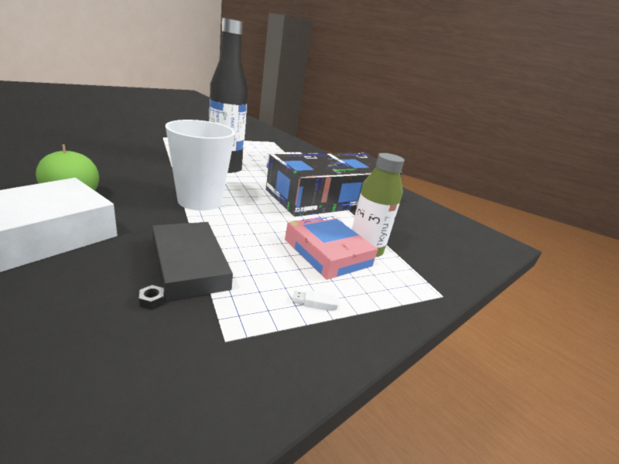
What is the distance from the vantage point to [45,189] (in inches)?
14.66

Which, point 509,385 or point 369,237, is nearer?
point 369,237

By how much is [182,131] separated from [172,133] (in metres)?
0.06

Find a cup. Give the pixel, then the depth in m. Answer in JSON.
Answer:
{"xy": [200, 162], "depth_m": 0.431}

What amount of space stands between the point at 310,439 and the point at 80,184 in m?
0.36

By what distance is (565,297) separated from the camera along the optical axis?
1754 millimetres

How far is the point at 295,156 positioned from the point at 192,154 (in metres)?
0.18

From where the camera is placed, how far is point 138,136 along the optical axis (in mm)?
706

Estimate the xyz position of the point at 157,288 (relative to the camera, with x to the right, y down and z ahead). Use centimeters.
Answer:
(-13.6, 5.0, 31.4)

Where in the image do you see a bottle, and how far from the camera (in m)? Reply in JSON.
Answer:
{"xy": [230, 90], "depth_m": 0.544}

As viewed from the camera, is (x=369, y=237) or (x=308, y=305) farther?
(x=369, y=237)

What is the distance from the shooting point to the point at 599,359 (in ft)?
4.54

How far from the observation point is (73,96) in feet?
2.96

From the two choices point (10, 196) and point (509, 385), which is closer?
point (10, 196)

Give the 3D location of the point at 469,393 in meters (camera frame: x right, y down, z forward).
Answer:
(0.519, 0.524, 1.136)

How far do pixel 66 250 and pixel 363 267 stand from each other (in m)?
0.31

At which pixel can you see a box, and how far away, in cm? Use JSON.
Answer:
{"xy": [190, 261], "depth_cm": 33.6}

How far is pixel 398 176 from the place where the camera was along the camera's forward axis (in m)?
0.40

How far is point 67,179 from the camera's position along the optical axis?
403mm

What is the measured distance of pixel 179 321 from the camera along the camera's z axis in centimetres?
29.7
